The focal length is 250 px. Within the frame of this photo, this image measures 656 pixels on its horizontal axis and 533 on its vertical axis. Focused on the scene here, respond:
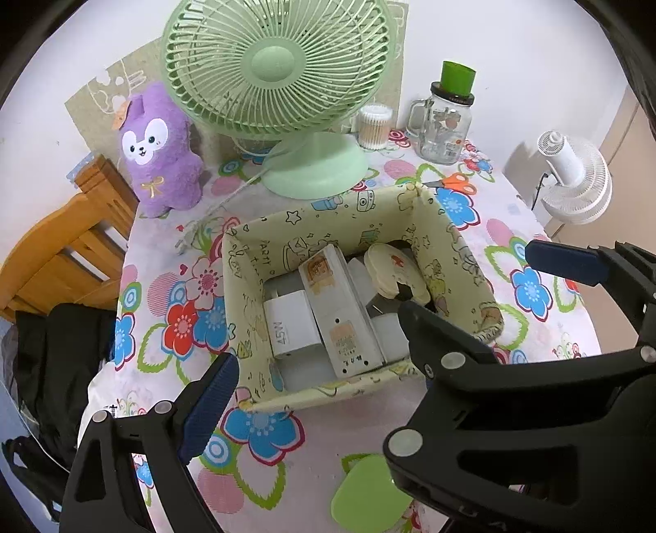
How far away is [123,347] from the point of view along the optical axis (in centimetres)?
25.5

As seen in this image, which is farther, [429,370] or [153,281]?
[153,281]

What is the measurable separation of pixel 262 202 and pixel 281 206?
1.25 inches

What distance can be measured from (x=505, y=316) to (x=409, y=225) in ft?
0.542

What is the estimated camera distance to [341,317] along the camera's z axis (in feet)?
0.719

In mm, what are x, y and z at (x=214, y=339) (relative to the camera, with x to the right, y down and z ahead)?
(-131, 60, 260)

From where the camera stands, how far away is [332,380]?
23.0 centimetres

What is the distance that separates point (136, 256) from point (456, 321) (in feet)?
1.498

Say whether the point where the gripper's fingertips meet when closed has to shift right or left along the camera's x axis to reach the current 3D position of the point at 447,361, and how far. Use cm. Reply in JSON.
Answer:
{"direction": "right", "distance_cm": 3.3}

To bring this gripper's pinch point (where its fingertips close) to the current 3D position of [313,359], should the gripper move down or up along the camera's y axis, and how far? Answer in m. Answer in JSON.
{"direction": "down", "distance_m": 0.037}

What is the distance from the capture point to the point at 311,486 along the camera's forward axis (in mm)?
188

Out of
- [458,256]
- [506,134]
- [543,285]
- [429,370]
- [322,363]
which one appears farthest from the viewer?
[506,134]

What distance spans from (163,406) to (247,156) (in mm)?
453

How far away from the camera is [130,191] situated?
0.362 metres

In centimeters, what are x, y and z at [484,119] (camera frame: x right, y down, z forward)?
(38.5, -41.8, 43.7)

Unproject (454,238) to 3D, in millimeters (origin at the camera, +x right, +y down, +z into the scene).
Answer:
(106, -41, 193)

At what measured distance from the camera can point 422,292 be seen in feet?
0.796

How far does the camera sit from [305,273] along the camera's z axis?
247 mm

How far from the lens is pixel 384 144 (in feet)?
1.287

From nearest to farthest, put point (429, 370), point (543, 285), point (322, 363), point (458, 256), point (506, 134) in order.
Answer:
1. point (429, 370)
2. point (458, 256)
3. point (322, 363)
4. point (543, 285)
5. point (506, 134)

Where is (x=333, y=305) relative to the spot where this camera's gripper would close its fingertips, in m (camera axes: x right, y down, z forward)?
(0.003, -0.018, 0.094)

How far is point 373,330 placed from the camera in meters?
0.218

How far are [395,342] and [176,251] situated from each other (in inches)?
12.59

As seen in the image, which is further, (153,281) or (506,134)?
(506,134)

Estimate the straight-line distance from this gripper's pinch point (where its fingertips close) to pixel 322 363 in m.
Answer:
0.114

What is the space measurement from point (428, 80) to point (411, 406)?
1.794ft
